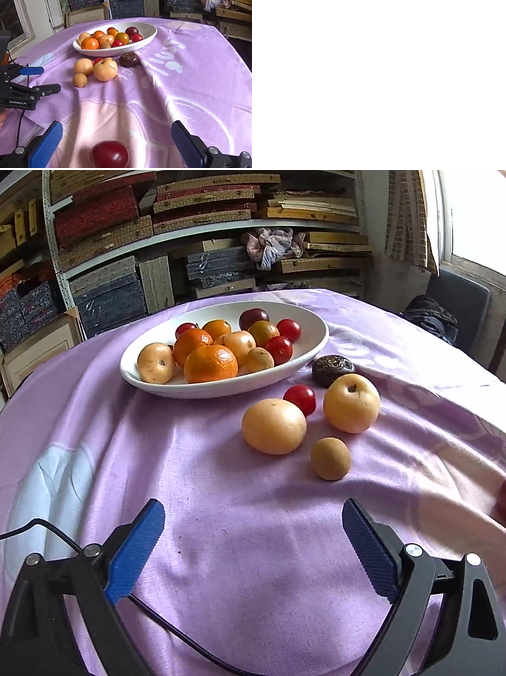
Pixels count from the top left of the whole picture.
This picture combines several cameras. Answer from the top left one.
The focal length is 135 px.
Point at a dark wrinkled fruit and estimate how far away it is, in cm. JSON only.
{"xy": [128, 59], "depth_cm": 27.7}
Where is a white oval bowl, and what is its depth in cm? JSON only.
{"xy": [111, 52], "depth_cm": 30.4}
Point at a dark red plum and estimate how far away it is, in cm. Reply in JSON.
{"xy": [110, 158], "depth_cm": 11.3}
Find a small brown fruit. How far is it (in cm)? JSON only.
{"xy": [79, 80], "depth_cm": 25.2}
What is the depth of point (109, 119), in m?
0.189
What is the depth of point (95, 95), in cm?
23.2
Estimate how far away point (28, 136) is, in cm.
18.0
